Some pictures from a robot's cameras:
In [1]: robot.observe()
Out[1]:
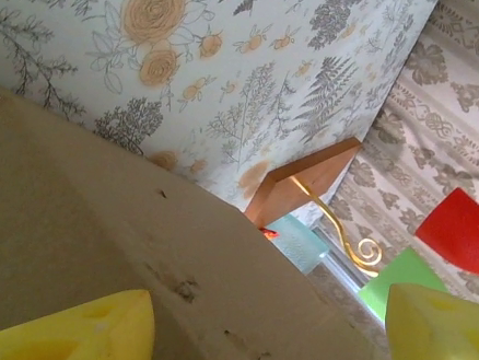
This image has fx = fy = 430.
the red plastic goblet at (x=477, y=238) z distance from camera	48.5 cm
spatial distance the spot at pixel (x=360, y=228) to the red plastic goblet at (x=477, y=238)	42.2 cm
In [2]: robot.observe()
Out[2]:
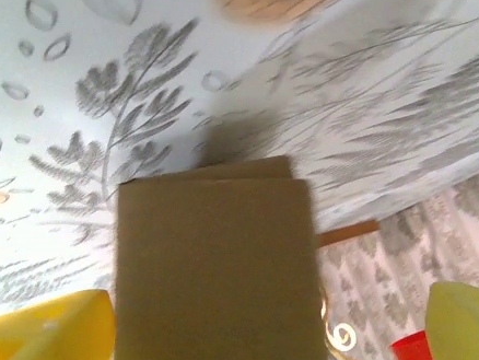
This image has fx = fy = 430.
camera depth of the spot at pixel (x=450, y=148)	28.5 cm
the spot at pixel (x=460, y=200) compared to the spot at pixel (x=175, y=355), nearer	the spot at pixel (x=175, y=355)
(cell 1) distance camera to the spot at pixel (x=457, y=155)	60.6 cm
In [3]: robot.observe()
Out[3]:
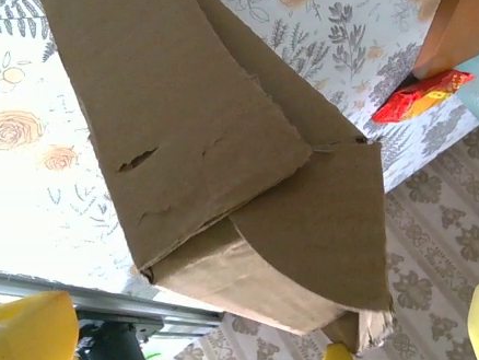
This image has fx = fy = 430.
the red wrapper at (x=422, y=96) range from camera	44.6 cm
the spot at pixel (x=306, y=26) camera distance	31.5 cm
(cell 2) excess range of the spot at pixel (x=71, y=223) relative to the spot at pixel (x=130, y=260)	6.2 cm
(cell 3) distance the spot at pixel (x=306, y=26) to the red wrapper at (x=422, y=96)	19.9 cm
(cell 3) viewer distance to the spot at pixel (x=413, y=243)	76.8 cm
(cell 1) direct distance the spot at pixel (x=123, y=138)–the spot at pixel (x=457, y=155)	50.6 cm
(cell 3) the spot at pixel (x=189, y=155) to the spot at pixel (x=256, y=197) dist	2.3 cm
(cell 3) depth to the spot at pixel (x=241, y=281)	13.0 cm
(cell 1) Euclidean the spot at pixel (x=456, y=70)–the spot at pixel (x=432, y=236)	21.9 cm
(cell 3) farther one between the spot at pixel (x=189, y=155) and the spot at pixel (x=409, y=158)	the spot at pixel (x=409, y=158)
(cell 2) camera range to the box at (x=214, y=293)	10.8 cm
